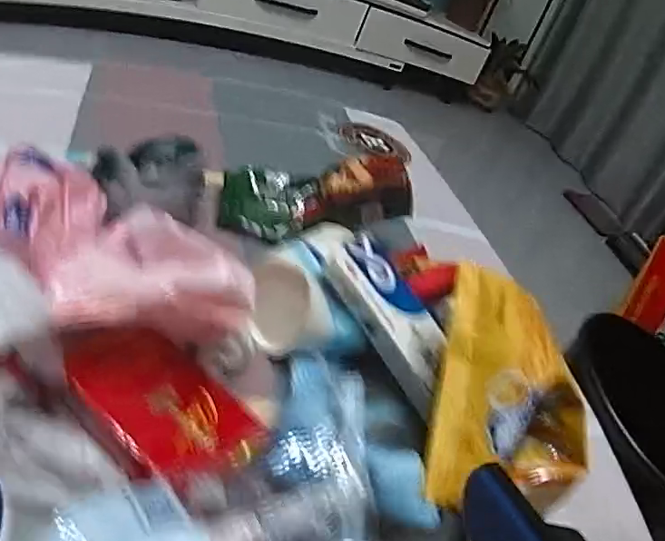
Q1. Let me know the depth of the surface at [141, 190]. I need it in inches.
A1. roughly 12.1 inches

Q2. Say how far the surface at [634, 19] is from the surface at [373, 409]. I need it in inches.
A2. roughly 103.5 inches

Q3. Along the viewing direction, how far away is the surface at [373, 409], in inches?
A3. roughly 11.8 inches

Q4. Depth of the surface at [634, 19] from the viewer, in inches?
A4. roughly 83.8 inches

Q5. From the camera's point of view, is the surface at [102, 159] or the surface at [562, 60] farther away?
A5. the surface at [562, 60]

